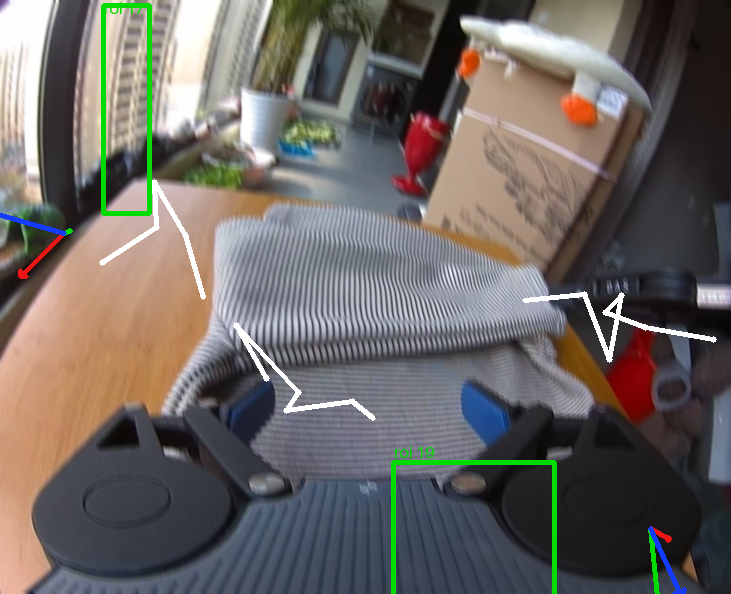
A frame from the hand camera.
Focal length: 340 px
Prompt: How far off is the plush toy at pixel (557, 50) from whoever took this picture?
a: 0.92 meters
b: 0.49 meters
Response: b

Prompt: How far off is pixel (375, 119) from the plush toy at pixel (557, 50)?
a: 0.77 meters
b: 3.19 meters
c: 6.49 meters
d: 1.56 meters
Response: b

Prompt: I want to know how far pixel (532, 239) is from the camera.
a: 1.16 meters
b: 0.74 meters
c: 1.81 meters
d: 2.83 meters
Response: b

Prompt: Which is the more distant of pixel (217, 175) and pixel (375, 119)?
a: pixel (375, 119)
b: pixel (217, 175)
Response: a

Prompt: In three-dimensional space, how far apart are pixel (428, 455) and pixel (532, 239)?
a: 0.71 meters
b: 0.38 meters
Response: a

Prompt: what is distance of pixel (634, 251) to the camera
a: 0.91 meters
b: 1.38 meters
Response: b

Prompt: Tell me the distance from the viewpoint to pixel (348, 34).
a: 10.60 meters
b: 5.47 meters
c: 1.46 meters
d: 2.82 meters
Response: d

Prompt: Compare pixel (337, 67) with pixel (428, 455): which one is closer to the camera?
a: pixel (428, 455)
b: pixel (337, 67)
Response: a

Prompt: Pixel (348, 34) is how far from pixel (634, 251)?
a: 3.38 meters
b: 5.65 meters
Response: a

